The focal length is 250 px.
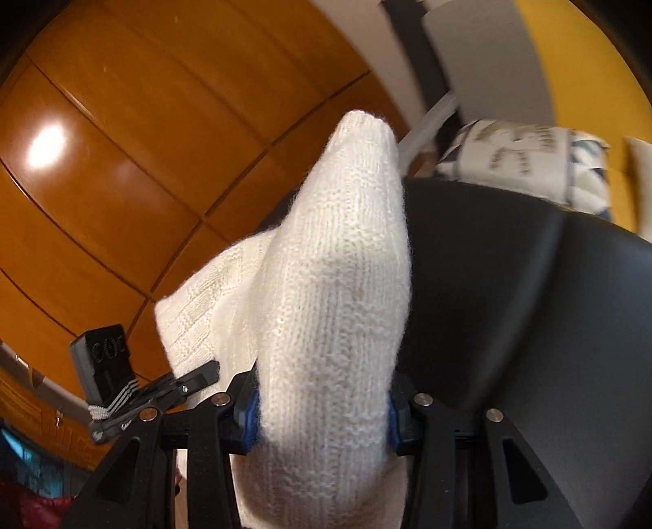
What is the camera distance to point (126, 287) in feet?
2.57

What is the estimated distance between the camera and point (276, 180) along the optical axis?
0.96m

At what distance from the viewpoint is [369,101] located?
103.0 centimetres

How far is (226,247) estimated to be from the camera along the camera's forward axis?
3.136ft

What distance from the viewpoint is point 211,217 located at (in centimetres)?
88.5

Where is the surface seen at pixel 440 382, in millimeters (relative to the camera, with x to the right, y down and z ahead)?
(133, 110, 242)

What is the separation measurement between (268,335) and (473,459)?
9.3cm

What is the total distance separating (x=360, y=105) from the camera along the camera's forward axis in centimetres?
101.5

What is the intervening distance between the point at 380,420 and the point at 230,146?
3.309 feet

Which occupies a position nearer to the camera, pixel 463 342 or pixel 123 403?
pixel 123 403

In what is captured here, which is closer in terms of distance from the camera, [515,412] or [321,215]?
[321,215]

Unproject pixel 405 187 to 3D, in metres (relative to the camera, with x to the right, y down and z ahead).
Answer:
(0.175, -0.199, 0.473)

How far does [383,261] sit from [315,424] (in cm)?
7.1

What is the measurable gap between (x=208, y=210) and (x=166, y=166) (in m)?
0.25

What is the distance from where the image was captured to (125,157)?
618 millimetres

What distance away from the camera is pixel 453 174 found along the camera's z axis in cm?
57.0
